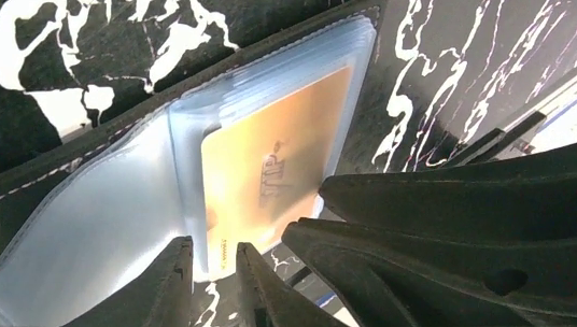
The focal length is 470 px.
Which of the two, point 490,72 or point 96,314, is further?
point 490,72

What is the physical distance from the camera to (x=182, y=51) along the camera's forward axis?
0.388ft

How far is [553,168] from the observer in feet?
0.475

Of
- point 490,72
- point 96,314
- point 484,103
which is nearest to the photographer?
point 96,314

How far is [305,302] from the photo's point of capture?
0.093 m

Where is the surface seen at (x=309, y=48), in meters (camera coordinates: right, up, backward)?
(0.005, 0.033, -0.140)

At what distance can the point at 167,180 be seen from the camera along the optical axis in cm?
13.0

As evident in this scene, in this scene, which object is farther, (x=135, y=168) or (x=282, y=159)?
(x=282, y=159)

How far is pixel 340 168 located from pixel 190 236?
11.1 centimetres

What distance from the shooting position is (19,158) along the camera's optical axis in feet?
0.333

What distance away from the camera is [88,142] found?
108 mm

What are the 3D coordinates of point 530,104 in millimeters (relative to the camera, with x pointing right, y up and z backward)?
(200, 48, -427)

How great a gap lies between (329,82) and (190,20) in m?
0.050

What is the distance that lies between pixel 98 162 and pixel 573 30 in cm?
36.5

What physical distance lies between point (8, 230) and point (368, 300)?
11.5 centimetres

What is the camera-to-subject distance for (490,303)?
0.425 ft

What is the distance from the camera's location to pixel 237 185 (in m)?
0.147

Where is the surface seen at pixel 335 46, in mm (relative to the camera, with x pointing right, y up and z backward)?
(13, 35, -145)

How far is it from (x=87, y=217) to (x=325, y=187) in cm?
10.0

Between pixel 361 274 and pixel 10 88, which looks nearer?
pixel 10 88

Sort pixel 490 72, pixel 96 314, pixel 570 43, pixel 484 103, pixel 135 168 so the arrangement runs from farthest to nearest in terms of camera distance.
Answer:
pixel 570 43 > pixel 484 103 > pixel 490 72 > pixel 135 168 > pixel 96 314

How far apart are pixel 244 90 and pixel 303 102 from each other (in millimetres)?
23

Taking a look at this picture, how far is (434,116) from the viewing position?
0.281m
